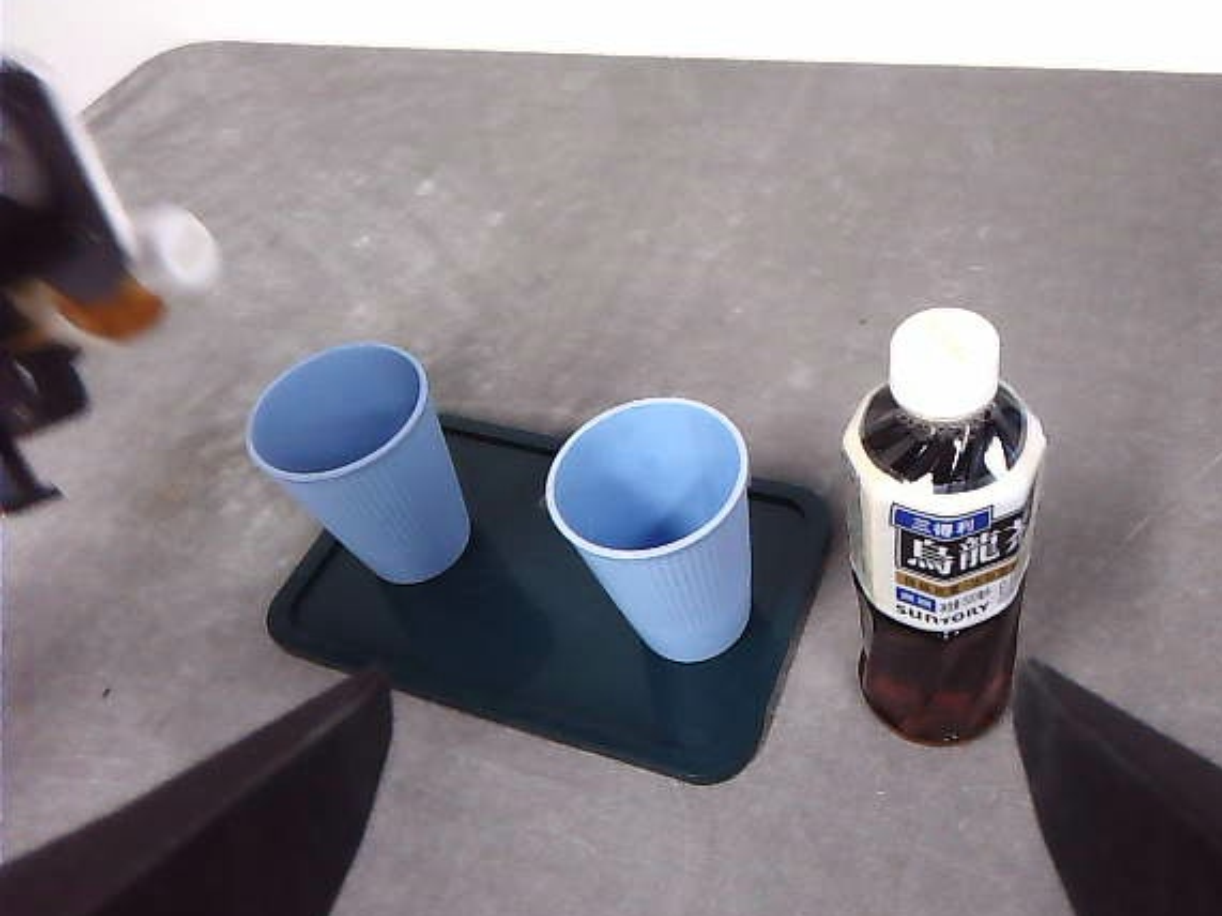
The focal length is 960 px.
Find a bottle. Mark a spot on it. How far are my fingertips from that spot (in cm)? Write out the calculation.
Where the fingertips would meet: pixel (709, 695), depth ~ 12.3 cm
Bottle: pixel (944, 446), depth ~ 28.4 cm
Ahead = object depth - fingertip depth = 28.4 - 12.3 = 16.1 cm
Right of the fingertips ~ 7.1 cm
Down from the fingertips ~ -3.5 cm
Distance = sqrt(ahead**2 + right**2 + down**2) = sqrt(16.1**2 + 7.1**2 + (-3.5)**2) = 17.9 cm
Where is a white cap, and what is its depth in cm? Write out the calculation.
Pixel: (944, 349)
Edge pixels: (943, 309), (943, 420)
Size in the image = 420 - 309 = 111 px
Physical size ~ 3.2 cm
Depth = focal length * physical size / size in the image = 960 * 3.2 / 111 = 27.7 cm
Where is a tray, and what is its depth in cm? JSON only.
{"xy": [510, 638], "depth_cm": 46.9}
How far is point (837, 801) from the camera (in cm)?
40.2
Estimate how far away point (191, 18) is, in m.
0.943
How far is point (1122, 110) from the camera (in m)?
0.668
